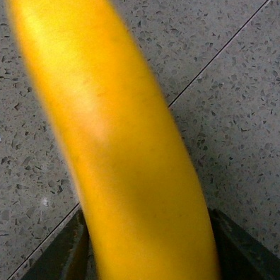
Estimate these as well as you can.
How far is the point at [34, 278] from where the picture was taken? Roughly 64 millimeters.
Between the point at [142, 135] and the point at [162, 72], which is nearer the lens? The point at [142, 135].
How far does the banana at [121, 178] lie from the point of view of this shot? Roughly 75 millimeters.
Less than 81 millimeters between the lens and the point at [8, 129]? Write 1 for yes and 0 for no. 0
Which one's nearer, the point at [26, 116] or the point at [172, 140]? The point at [172, 140].
